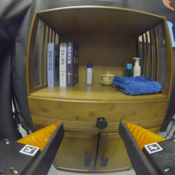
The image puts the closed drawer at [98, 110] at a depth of 34.8 cm.
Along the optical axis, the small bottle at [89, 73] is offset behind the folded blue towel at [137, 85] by 22.8 cm.
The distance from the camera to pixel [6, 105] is 60.8 cm.
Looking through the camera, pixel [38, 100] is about 35.2 cm away.
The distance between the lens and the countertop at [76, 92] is 42.5 cm.
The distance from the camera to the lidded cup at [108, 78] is 58.2 cm.
